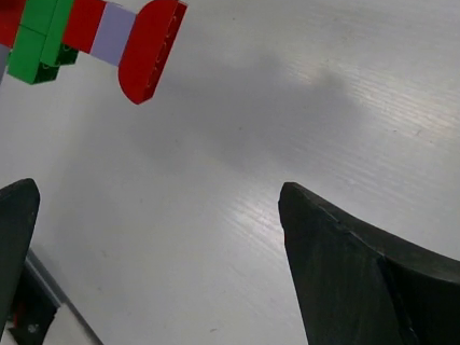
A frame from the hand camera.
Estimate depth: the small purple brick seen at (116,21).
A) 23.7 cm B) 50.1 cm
A

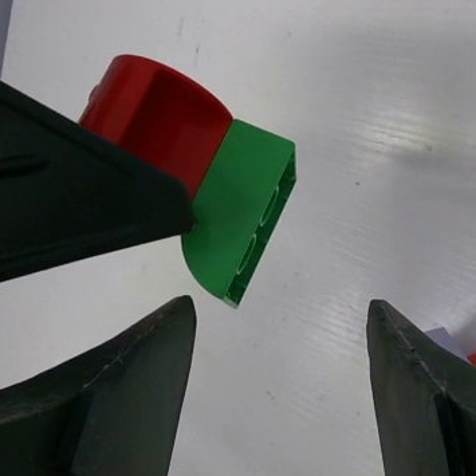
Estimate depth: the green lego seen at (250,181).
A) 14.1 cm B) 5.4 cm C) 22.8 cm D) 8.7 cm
A

